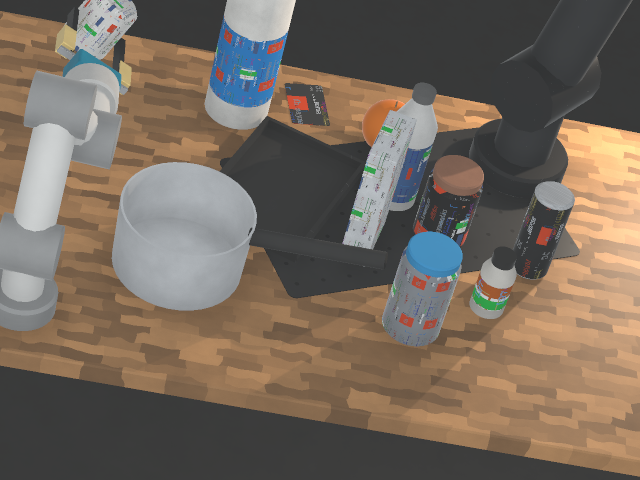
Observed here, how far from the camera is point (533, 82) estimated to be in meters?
2.78

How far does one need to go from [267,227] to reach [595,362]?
455mm

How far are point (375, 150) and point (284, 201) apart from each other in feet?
0.70

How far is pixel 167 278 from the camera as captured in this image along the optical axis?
8.441 feet

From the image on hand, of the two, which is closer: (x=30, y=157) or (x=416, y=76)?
(x=30, y=157)

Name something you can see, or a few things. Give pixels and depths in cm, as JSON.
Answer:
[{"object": "jar", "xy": [450, 198], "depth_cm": 271.3}, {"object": "card", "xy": [307, 104], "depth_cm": 295.0}]

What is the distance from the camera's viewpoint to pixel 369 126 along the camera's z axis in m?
2.87

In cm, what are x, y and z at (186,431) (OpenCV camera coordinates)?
(-22.7, 32.5, 360.2)

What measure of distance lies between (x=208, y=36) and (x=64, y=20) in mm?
299

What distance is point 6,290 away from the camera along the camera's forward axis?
2.52 metres

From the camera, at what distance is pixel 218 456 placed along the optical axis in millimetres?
3576

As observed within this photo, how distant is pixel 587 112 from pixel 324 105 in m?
1.62

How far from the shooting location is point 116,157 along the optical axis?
2.79 m

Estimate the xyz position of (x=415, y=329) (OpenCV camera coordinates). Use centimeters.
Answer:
(11.8, 11.1, 262.0)

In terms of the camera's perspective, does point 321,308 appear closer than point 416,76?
Yes

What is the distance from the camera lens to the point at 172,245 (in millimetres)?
2685

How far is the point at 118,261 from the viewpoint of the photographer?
8.585 ft

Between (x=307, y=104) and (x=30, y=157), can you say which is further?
(x=307, y=104)
